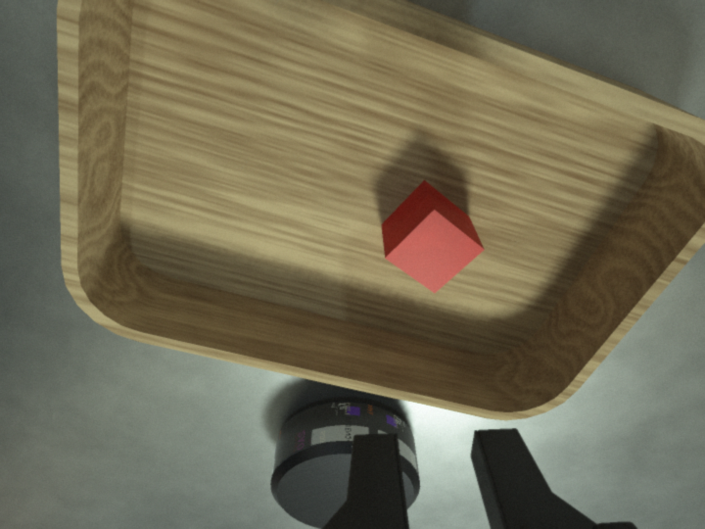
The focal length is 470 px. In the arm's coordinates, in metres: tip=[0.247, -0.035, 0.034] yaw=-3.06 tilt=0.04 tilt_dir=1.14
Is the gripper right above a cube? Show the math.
Cube: at (430, 238)
Where the gripper would land: (402, 258)
Error right in the image ≈ 0.011 m
Error up in the image ≈ 0.008 m
Image right, in the arm's axes = (cos(yaw), sin(yaw)) = (cos(-3.06), sin(-3.06)) = (-0.997, -0.082)
Image up, in the arm's axes = (-sin(yaw), cos(yaw)) = (0.082, -0.997)
Move = error right × image right + error up × image up = 0.011 × (-0.997, -0.082) + 0.008 × (0.082, -0.997) = (-0.010, -0.009) m
New position = tip + move = (0.247, -0.035) + (-0.010, -0.009) = (0.237, -0.044) m
Distance to move = √((-0.010)² + (-0.009)²) = 0.013 m
Lined up (within 0.02 m)? 0.013 < 0.02, so yes
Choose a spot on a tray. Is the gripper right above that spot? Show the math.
Tray: at (302, 169)
Where the gripper would land: (402, 258)
Error right in the image ≈ -0.039 m
Error up in the image ≈ 0.026 m
Image right, in the arm's axes = (cos(yaw), sin(yaw)) = (cos(-3.06), sin(-3.06)) = (-0.997, -0.082)
Image up, in the arm's axes = (-sin(yaw), cos(yaw)) = (0.082, -0.997)
Move = error right × image right + error up × image up = -0.039 × (-0.997, -0.082) + 0.026 × (0.082, -0.997) = (0.041, -0.023) m
New position = tip + move = (0.247, -0.035) + (0.041, -0.023) = (0.288, -0.058) m
Distance to move = √(0.041² + (-0.023)²) = 0.047 m
Lined up (within 0.02 m)? 0.047 ≥ 0.02, so no
